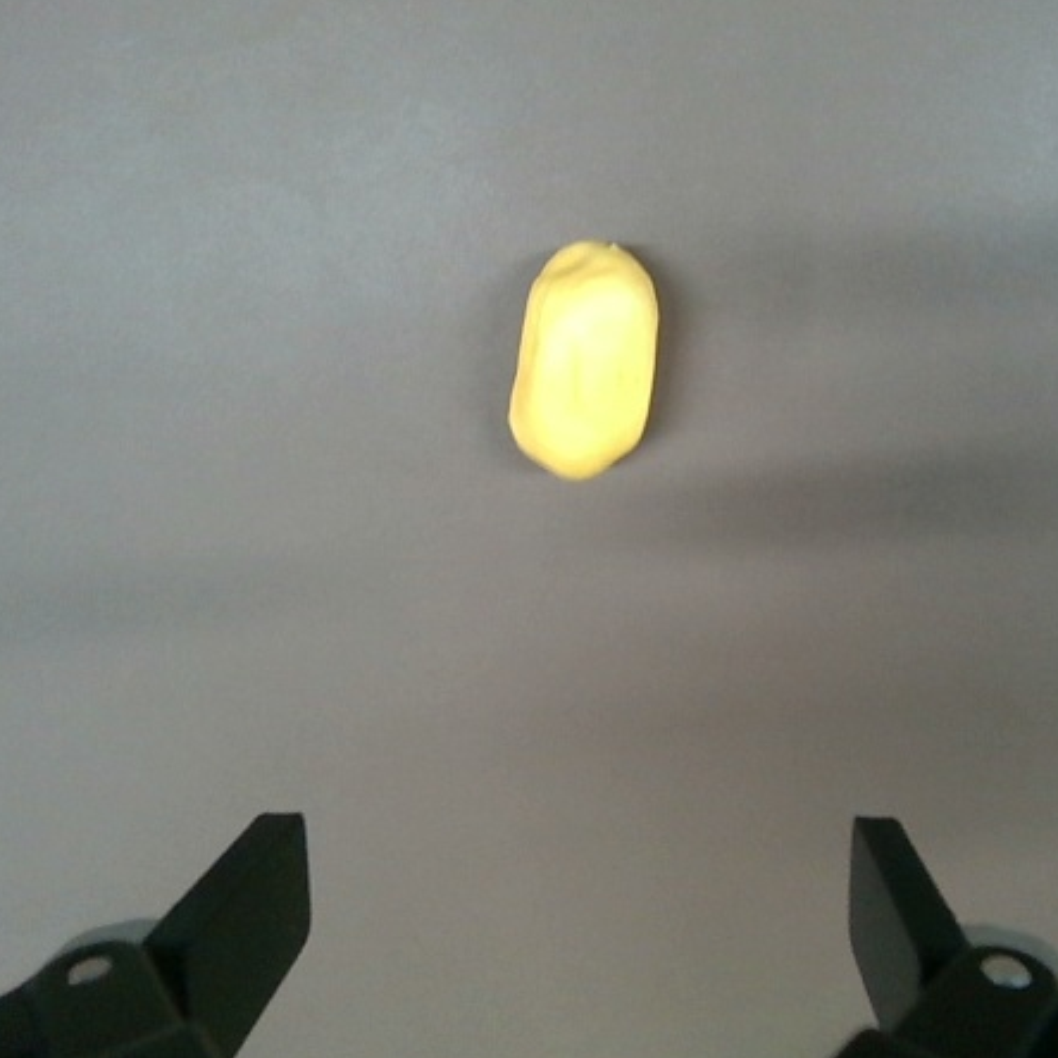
How wide should I open the fingers to get around the small oblong yellow-tan potato?
A. 0.212 m
B. 0.052 m
C. 0.105 m
-> B
length the small oblong yellow-tan potato please
A. 0.053 m
B. 0.018 m
C. 0.092 m
D. 0.031 m
-> C
Say the depth of the small oblong yellow-tan potato.
A. 0.153 m
B. 0.354 m
C. 0.233 m
-> B
